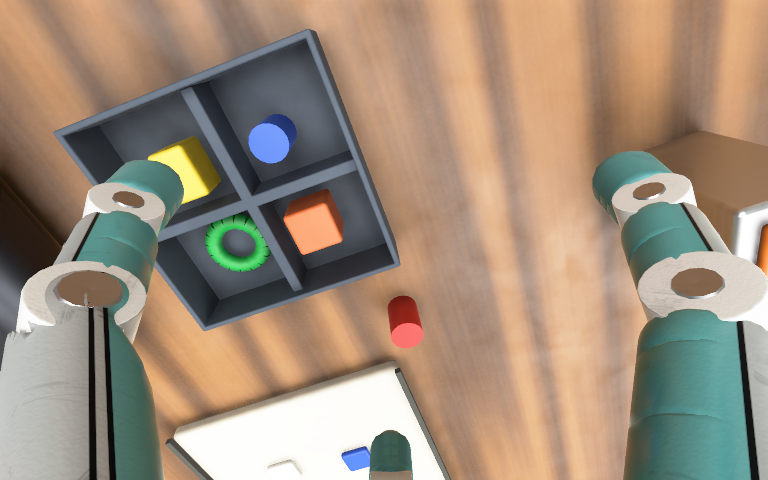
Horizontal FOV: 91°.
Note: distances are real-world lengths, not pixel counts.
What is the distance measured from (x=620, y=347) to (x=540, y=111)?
0.199 m

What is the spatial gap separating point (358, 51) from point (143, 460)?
180 millimetres

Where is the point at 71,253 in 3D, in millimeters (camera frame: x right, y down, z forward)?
(-61, 3, 73)

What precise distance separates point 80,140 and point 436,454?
1.035 feet

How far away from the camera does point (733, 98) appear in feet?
0.678

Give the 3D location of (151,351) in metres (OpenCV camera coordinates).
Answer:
(-0.159, 0.076, 0.258)

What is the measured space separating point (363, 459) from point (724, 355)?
30.1cm

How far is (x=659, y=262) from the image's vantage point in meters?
0.072

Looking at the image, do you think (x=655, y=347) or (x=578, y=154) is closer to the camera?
(x=655, y=347)

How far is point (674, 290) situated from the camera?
6.6 centimetres

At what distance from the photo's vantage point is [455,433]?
322 mm

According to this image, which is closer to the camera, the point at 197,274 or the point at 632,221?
the point at 632,221

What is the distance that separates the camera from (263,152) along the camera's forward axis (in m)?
0.172

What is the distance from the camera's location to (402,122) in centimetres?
20.0

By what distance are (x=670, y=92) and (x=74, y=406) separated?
0.268 m

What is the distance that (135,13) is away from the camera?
16.9cm

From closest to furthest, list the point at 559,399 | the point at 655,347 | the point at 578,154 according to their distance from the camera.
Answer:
the point at 655,347 → the point at 578,154 → the point at 559,399

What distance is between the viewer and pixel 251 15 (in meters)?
0.173

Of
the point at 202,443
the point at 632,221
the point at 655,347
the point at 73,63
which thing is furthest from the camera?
the point at 202,443

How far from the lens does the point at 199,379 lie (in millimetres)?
273

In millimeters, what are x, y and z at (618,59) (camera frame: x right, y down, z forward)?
(120, -92, 193)

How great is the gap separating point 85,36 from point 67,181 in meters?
0.076
